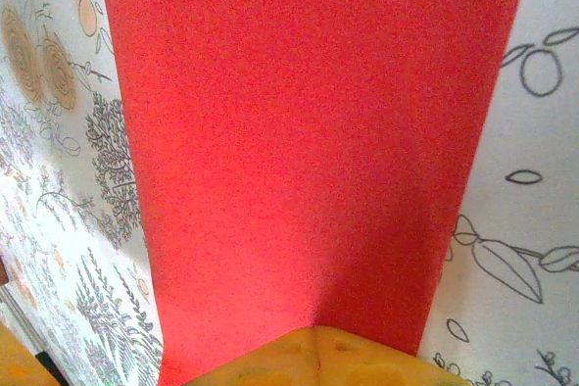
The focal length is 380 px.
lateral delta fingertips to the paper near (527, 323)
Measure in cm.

3.1 to the right

